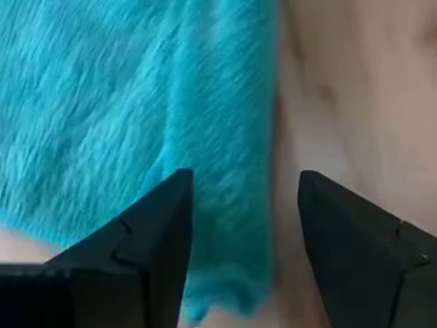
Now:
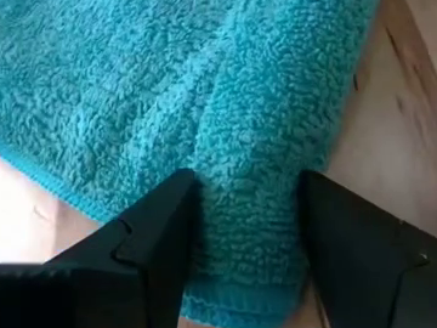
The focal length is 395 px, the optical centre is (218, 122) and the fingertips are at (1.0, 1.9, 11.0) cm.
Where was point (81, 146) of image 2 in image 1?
[24, 178]
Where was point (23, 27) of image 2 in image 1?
out of view
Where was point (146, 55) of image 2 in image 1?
[75, 91]
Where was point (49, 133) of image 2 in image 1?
out of view
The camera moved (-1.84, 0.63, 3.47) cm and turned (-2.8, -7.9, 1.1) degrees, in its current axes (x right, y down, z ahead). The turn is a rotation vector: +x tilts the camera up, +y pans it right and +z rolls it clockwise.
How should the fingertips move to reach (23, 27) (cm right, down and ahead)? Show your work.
Same point in image 1: out of view, so can't triangulate
Depth ≈ 17.0 cm
Right of the camera = (x − centre x) × depth ÷ focal length = (23 − 218) × 17.0 ÷ 395 = -8.4 cm
Down from the camera = (y − centre y) × depth ÷ focal length = (27 − 122) × 17.0 ÷ 395 = -4.1 cm
Offset = (right, down, depth) − fingertips = (-8.4, -4.1, 17.0) − (1.0, 1.9, 11.0) = (-9.4, -6.0, 6.0) cm
Is that point where the fingertips would close? no
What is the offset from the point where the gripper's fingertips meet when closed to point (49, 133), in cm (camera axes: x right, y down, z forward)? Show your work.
Same point in image 1: out of view, so can't triangulate
Depth ≈ 14.3 cm
Right of the camera = (x − centre x) × depth ÷ focal length = (49 − 218) × 14.3 ÷ 395 = -6.1 cm
Down from the camera = (y − centre y) × depth ÷ focal length = (133 − 122) × 14.3 ÷ 395 = 0.4 cm
Offset = (right, down, depth) − fingertips = (-6.1, 0.4, 14.3) − (1.0, 1.9, 11.0) = (-7.1, -1.5, 3.3) cm
Is that point where the fingertips would close? no
